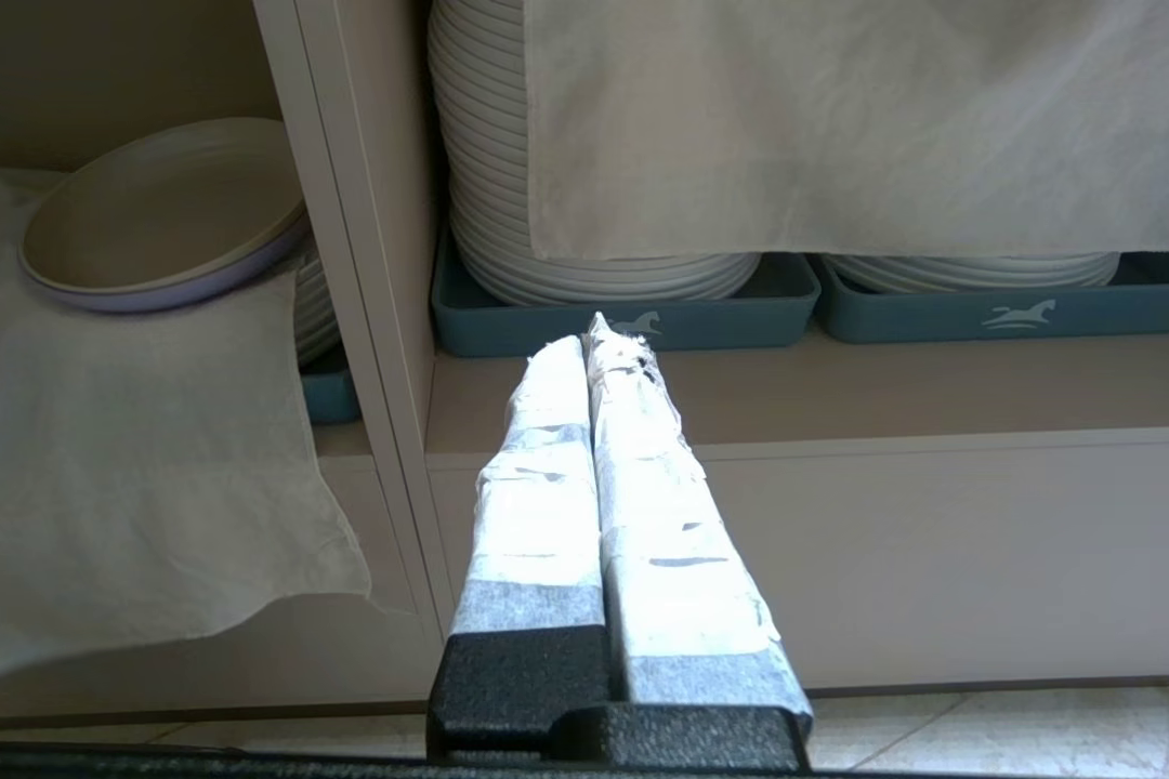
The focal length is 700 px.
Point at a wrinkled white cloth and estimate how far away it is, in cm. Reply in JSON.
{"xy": [86, 506], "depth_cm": 42.8}
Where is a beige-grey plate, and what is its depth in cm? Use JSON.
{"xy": [186, 198], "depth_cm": 48.3}
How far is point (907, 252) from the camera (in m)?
0.43
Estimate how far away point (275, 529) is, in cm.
43.8
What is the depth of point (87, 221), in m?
0.47
